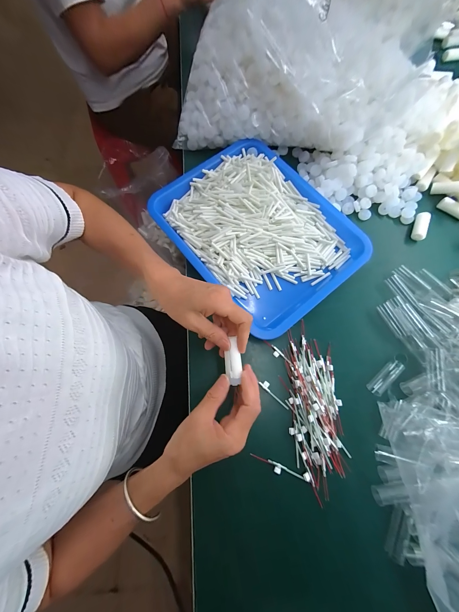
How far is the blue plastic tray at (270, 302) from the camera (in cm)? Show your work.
Edge pixels: (200, 163), (321, 301)
Real span ≈ 32.2 cm
Span in the image = √((321 − 200)² + (301 − 163)²) = 184 px
Focal length ≈ 220 px
Depth = focal length × real span ÷ span in the image = 220 × 32.2 ÷ 184 = 38.5 cm
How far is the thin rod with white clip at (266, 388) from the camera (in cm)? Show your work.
Edge pixels: (260, 381), (290, 410)
Real span ≈ 6.2 cm
Span in the image = √((290 − 260)² + (410 − 381)²) = 42 px
Depth = focal length × real span ÷ span in the image = 220 × 6.2 ÷ 42 = 32.5 cm
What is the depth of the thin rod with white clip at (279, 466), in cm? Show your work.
Edge pixels: (250, 455), (310, 479)
Real span ≈ 8.9 cm
Span in the image = √((310 − 250)² + (479 − 455)²) = 65 px
Depth = focal length × real span ÷ span in the image = 220 × 8.9 ÷ 65 = 30.1 cm
